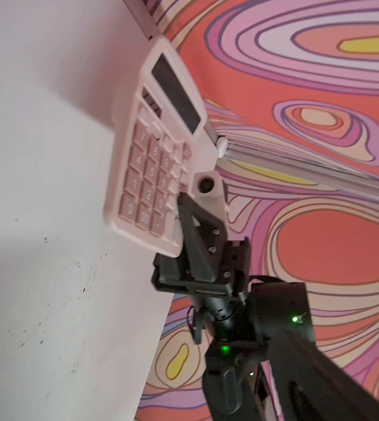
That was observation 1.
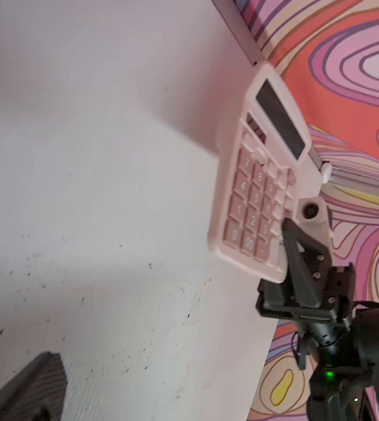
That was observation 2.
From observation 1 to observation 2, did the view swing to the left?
yes
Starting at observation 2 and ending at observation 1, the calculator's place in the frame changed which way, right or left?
left
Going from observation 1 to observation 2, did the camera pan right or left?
left
